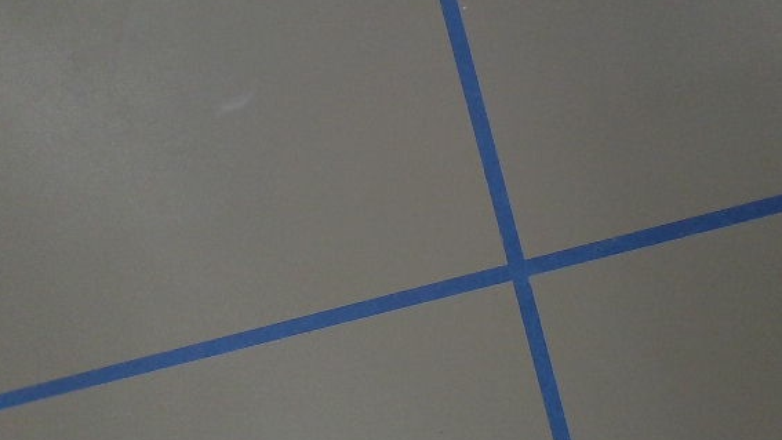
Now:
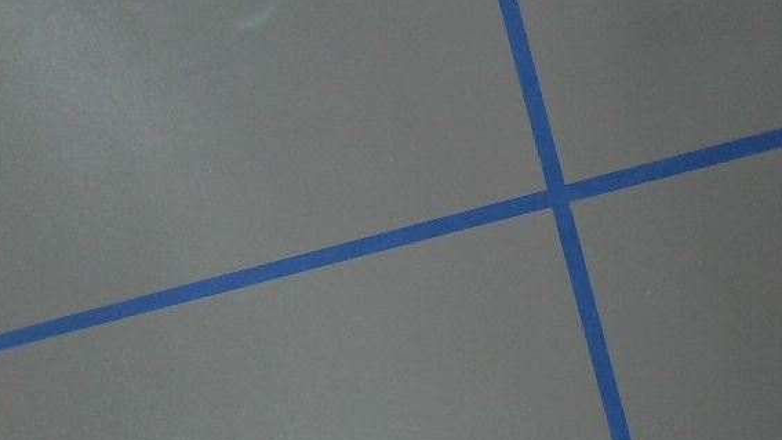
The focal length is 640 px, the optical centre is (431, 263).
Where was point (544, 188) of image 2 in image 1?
[505, 263]
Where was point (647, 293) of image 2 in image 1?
[601, 360]
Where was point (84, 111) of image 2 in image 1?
[75, 186]
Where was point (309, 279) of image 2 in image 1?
[287, 345]
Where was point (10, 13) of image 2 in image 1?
[5, 93]
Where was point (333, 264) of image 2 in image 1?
[309, 331]
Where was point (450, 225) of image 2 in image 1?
[418, 296]
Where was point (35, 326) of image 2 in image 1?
[27, 388]
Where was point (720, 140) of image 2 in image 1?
[667, 219]
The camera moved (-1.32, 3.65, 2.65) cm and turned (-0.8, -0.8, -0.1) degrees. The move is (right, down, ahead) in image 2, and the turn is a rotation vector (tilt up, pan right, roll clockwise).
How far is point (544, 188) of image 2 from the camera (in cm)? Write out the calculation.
Match in image 1: (505, 263)
Lens distortion: small
With the camera's turn undone = (505, 263) rotated by (0.8, 0.8, 0.1) degrees = (514, 254)
Parallax in y = 254 - 188 = 66 px
Pixels from centre = 254 - 263 = -9 px
Depth = (focal length * move down - pixels from centre * move ahead) / parallax = (640 * 3.65 - (-9) * 2.65) / 66 = (2336 - (-23.85)) / 66 = 2359.85 / 66 = 35.8 cm
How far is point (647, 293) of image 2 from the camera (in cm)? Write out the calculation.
Match in image 1: (601, 360)
Lens distortion: small
With the camera's turn undone = (601, 360) rotated by (0.8, 0.8, 0.1) degrees = (610, 352)
Parallax in y = 352 - 293 = 59 px
Pixels from centre = 352 - 263 = 89 px
Depth = (focal length * move down - pixels from centre * move ahead) / parallax = (640 * 3.65 - 89 * 2.65) / 59 = (2336 - 235.85) / 59 = 2100.15 / 59 = 35.6 cm
